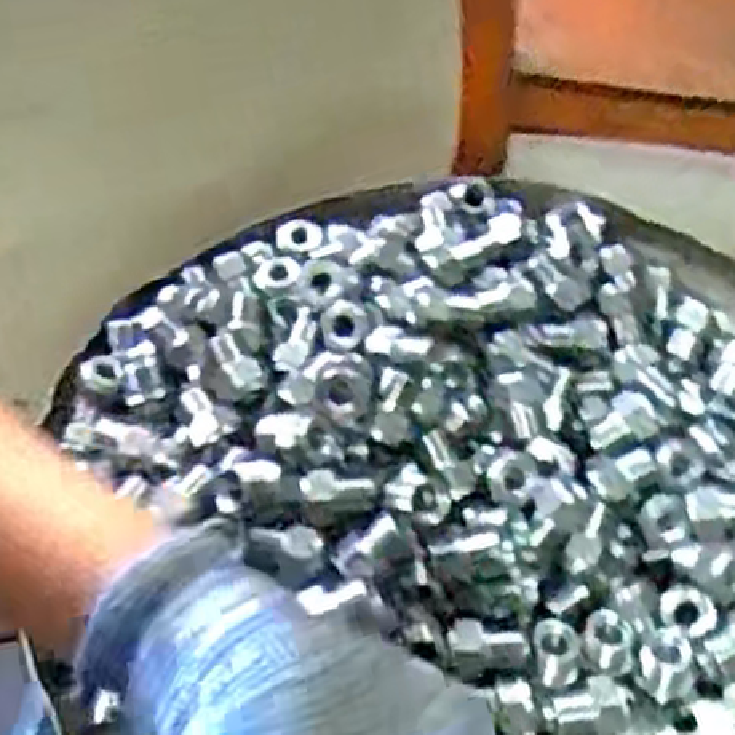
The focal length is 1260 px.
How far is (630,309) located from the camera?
592 mm

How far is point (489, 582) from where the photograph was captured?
503 millimetres

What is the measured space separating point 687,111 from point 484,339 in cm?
52.9

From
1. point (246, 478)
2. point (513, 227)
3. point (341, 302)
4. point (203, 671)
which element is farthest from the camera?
point (513, 227)

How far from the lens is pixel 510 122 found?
1.054 metres

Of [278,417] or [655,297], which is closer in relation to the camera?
[278,417]

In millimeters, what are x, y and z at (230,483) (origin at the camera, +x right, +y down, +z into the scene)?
(-53, 44, 494)

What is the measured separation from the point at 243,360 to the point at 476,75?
0.541 meters

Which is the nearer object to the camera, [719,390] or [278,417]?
[278,417]

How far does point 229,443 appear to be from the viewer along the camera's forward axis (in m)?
0.521

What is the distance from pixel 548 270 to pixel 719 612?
0.541ft

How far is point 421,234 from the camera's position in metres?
0.620

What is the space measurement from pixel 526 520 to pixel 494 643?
0.050 metres

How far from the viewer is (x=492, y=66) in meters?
0.993

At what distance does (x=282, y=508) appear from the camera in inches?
19.49

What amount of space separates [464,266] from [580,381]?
74mm

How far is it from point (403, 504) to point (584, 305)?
0.145 m

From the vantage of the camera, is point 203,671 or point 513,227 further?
point 513,227

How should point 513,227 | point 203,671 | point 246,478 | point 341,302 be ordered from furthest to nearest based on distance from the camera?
point 513,227 > point 341,302 > point 246,478 > point 203,671

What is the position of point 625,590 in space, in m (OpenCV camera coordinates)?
(0.105, 0.090, 0.526)

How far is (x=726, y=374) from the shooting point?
562 millimetres

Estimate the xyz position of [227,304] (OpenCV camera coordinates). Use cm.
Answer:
(-6.2, -2.8, 56.3)

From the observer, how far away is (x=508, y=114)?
1043 mm
